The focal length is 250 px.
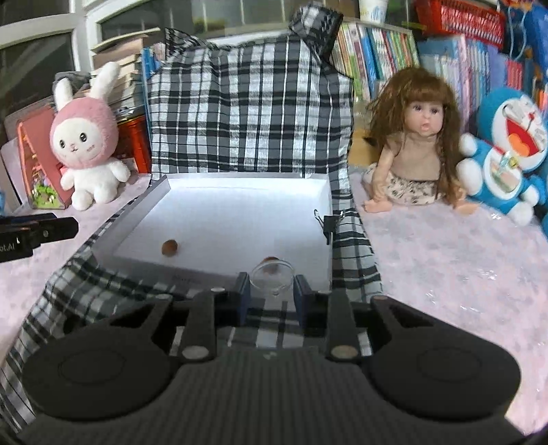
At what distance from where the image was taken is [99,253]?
276 mm

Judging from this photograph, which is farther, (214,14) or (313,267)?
(214,14)

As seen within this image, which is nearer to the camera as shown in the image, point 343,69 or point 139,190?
point 343,69

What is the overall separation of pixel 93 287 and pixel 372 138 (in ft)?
1.73

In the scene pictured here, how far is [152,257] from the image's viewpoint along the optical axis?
1.029 ft

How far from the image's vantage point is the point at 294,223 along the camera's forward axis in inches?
14.01

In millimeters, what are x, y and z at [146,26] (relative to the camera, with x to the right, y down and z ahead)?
(-432, -667, 617)

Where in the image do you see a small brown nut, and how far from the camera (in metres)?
[170,246], 0.311 metres

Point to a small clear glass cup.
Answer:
[272, 276]

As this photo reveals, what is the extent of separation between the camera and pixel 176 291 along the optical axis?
0.27m

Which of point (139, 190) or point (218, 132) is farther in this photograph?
point (139, 190)

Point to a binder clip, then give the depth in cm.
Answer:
(329, 222), 30.3 cm

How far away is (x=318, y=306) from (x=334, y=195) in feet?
1.16

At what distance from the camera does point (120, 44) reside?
1.367 ft

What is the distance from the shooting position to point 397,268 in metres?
0.28

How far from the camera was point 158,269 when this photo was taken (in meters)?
0.26

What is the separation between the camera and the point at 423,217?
35.0 cm

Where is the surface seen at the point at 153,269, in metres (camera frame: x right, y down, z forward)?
(-0.133, 0.059, 0.265)

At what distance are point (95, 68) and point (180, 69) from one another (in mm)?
287

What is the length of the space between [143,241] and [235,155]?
22.3cm
